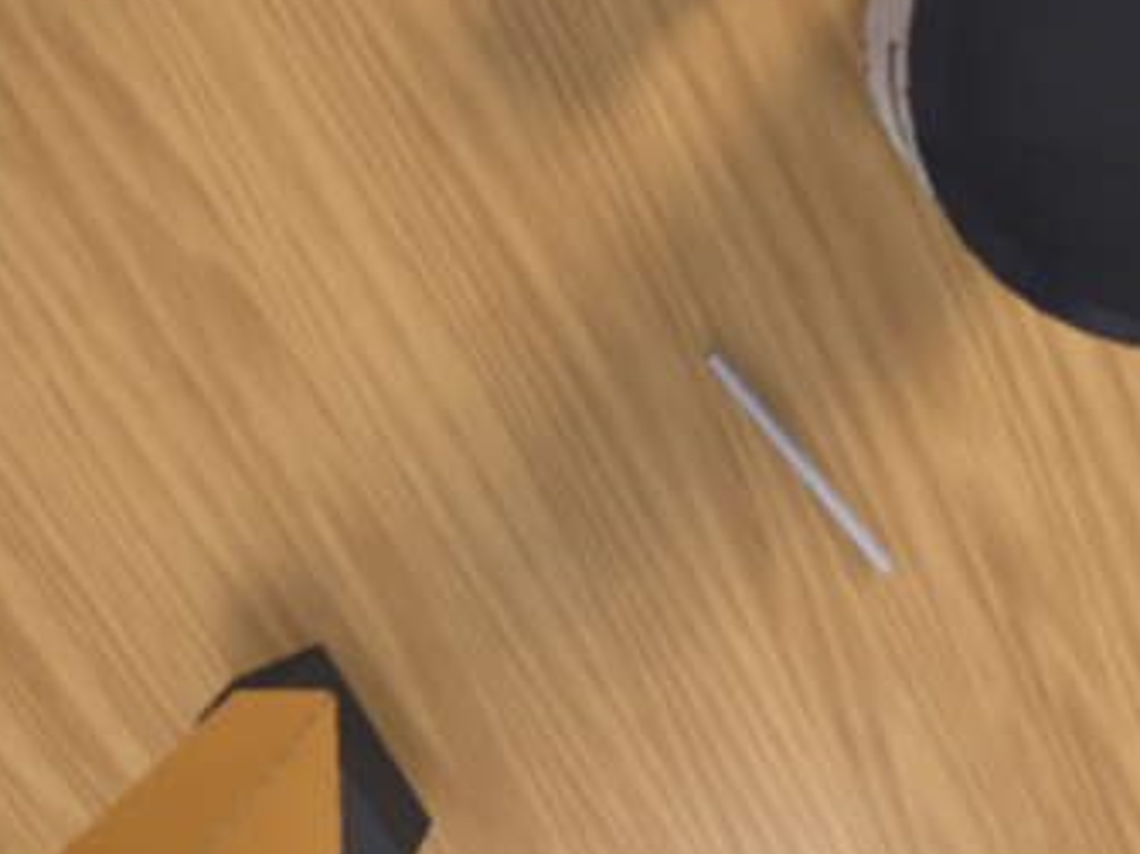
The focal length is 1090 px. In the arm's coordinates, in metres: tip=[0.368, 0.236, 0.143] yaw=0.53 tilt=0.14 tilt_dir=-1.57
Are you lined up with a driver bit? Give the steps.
Driver bit: pixel (798, 461)
Spot straight below the gripper: (821, 331)
Error right in the picture ≈ -0.005 m
Error up in the picture ≈ -0.031 m
Picture right, in the arm's axes = (cos(yaw), sin(yaw)) = (cos(0.53), sin(0.53)) = (0.863, 0.506)
Picture up, in the arm's axes = (-sin(yaw), cos(yaw)) = (-0.506, 0.863)
Move = error right · picture right + error up · picture up = -0.005 · (0.863, 0.506) + (-0.031) · (-0.506, 0.863) = (0.011, -0.029) m
Goal = tip + move = (0.368, 0.236) + (0.011, -0.029) = (0.379, 0.207) m
Length of the move = √(0.011² + (-0.029)²) = 0.031 m
Lined up (within 0.02 m)? 0.031 ≥ 0.02, so no
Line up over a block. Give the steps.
Block: pixel (365, 777)
Spot straight below the gripper: (821, 331)
Error right in the picture ≈ -0.112 m
Error up in the picture ≈ -0.118 m
Picture right, in the arm's axes = (cos(yaw), sin(yaw)) = (cos(0.53), sin(0.53)) = (0.863, 0.506)
Picture up, in the arm's axes = (-sin(yaw), cos(yaw)) = (-0.506, 0.863)
Move = error right · picture right + error up · picture up = -0.112 · (0.863, 0.506) + (-0.118) · (-0.506, 0.863) = (-0.037, -0.159) m
Goal = tip + move = (0.368, 0.236) + (-0.037, -0.159) = (0.331, 0.077) m
Length of the move = √((-0.037)² + (-0.159)²) = 0.163 m
Lined up already (within 0.02 m)? 0.163 ≥ 0.02, so no
